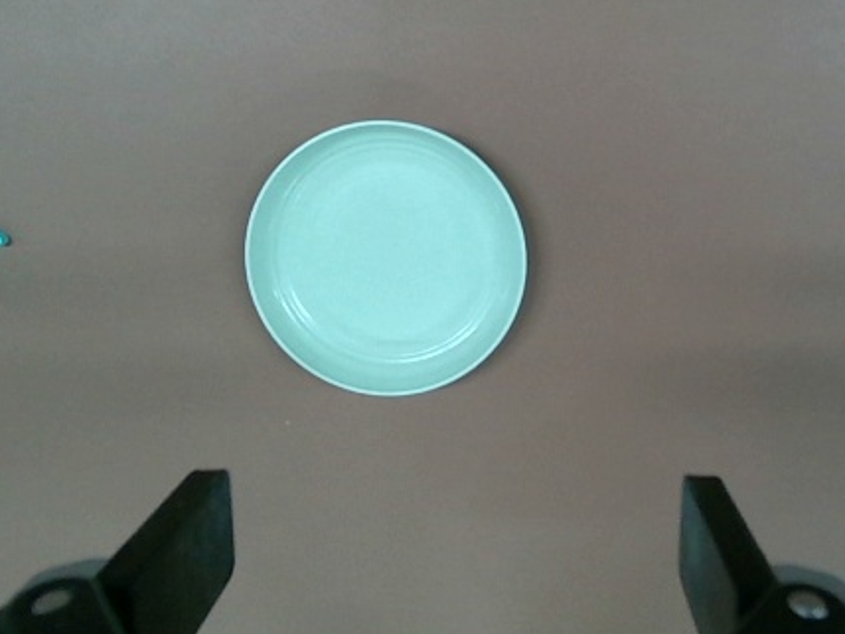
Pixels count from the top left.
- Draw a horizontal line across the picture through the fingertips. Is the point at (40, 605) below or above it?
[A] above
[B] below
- [B] below
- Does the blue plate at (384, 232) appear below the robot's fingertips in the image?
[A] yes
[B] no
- [B] no
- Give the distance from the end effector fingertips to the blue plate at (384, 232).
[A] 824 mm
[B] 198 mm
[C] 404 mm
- [C] 404 mm
